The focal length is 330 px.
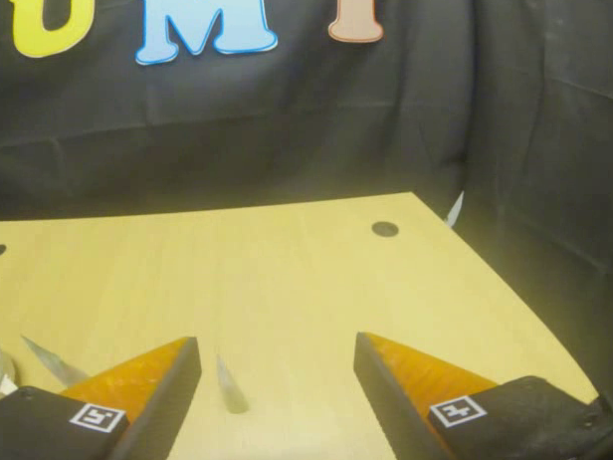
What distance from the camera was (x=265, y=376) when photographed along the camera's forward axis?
334 millimetres

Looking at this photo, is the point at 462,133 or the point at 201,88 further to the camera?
the point at 462,133

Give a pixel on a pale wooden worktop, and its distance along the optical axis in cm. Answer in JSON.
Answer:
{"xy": [274, 276], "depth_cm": 49.2}

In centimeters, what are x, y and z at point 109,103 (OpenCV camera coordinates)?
(-47.8, -34.3, 61.2)

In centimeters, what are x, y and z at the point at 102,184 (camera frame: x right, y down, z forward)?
(-53.2, -12.2, 70.2)

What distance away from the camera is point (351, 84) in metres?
0.719

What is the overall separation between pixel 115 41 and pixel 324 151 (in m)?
0.632

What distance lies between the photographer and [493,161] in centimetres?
75.8

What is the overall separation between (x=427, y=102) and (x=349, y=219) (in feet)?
1.510

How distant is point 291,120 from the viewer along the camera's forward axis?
733 mm

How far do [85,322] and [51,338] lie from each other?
0.212 feet

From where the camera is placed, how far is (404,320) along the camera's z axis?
1.358 ft

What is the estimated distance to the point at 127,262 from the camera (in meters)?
0.490

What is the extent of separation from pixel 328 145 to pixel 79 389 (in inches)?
30.68

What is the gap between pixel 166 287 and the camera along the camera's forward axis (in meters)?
0.451

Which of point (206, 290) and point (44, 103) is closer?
point (206, 290)

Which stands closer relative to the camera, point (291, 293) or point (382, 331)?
point (382, 331)

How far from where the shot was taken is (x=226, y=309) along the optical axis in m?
0.425
